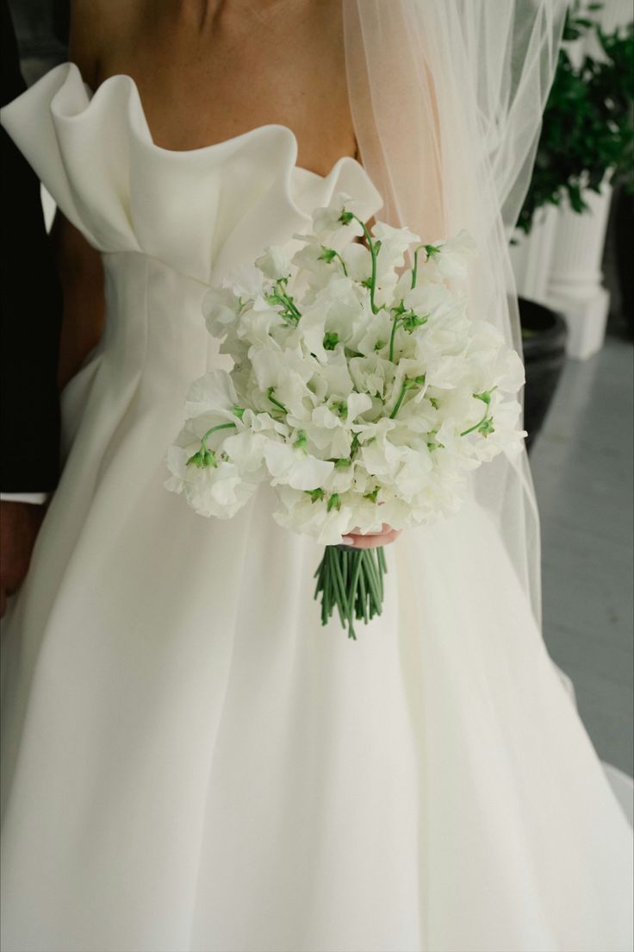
Operator: Pick the nearer of the bundle of green stems and the dark planter pot.
Robot: bundle of green stems
Operator: Could you check if the spot at (368, 472) is closer to the camera than 3 meters?
Robot: yes
Operator: Please report the distance between the lens and the spot at (12, 171). I need it in metres. A rough figure will do. Leave out the unit.
Robot: 1.6
Operator: What's the range from the camera to the spot at (102, 587)? I need it in metres. A rough figure will do. Leave out the unit.
Robot: 1.5
Operator: Quick one: depth of the spot at (222, 441)? I need it in metres. A rough figure will do. Leave out the unit.
Robot: 1.2
Operator: Measure the straight-line distance from the spot at (368, 472) to the bundle of green stems seen at (351, 585). I need it in metres. A rough figure will do. Leave out the unit.
Robot: 0.2
